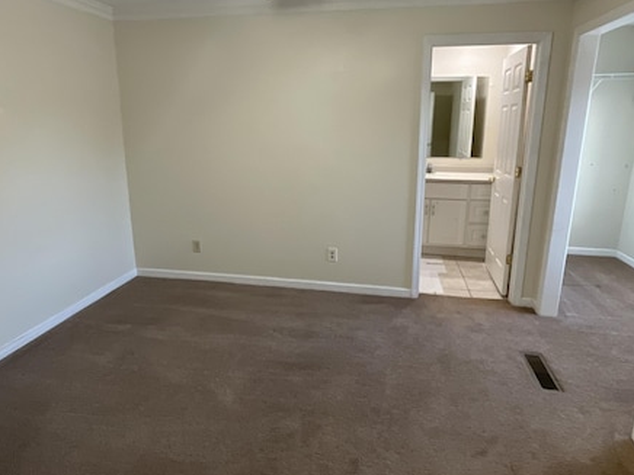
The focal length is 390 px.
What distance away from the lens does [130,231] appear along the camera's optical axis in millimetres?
3752

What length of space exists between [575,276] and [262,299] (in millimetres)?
3042

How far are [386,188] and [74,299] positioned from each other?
263 centimetres

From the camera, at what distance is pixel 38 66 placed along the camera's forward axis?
2591 millimetres

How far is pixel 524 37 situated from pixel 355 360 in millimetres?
2512

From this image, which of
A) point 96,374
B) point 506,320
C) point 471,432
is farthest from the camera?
point 506,320

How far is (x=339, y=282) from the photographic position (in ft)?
11.6

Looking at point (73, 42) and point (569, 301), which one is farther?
point (569, 301)

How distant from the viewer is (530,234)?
10.1 feet

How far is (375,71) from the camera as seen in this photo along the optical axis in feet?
9.61

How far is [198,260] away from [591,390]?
311 cm

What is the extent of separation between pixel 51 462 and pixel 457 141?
4.38m

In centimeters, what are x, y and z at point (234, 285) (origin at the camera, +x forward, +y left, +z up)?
(370, 76, -43)

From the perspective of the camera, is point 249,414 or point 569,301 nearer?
point 249,414

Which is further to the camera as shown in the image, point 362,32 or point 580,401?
point 362,32

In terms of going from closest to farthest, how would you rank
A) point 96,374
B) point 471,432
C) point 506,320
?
point 471,432
point 96,374
point 506,320

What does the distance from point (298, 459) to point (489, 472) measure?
33.0 inches

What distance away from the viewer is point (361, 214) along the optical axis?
331 cm

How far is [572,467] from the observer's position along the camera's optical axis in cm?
183

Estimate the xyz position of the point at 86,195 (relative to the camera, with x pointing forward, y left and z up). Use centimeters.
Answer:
(315, 184, 35)

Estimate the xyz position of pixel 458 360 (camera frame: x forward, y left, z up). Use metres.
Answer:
(2.58, -0.90, -0.77)

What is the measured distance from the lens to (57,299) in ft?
9.92

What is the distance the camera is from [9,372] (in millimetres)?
2493
